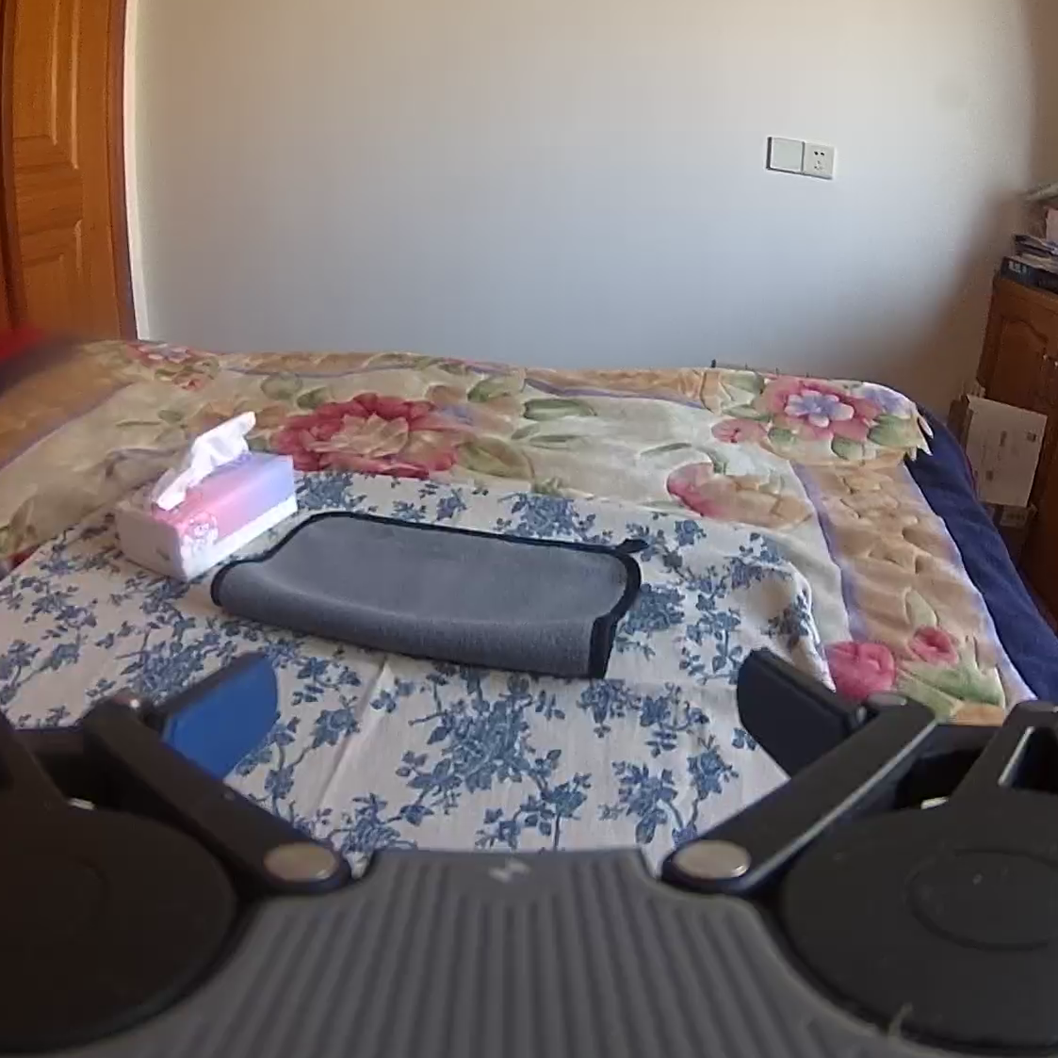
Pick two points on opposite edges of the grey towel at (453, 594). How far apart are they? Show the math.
Physical size ≈ 28.7 cm
Endpoints: (228, 565), (620, 616)
Size in the image = √((620 − 228)² + (616 − 565)²) = 395 px
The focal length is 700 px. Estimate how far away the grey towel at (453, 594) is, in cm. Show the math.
Depth = focal length × physical size ÷ size in the image = 700 × 28.7 ÷ 395 = 50.9 cm
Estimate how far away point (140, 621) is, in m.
0.46
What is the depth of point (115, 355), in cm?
102.1
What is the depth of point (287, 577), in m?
0.51
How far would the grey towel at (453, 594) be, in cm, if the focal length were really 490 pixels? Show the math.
Depth = focal length × physical size ÷ size in the image = 490 × 28.7 ÷ 395 = 35.6 cm
